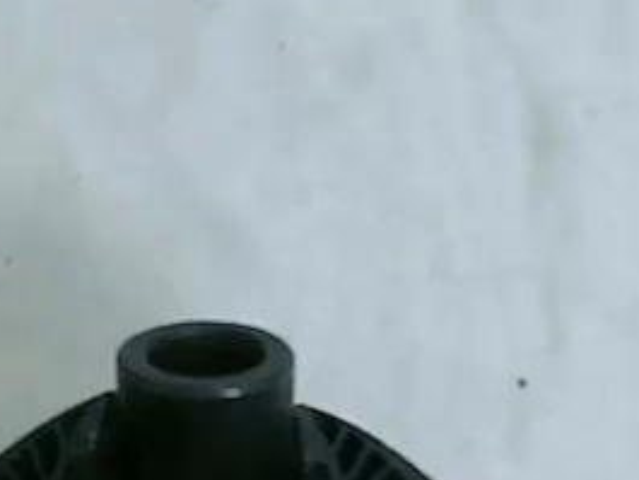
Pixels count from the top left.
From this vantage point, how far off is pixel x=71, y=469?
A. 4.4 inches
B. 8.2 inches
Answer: A
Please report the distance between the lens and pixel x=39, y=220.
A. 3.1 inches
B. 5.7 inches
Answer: B
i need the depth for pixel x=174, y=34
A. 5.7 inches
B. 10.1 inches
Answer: A
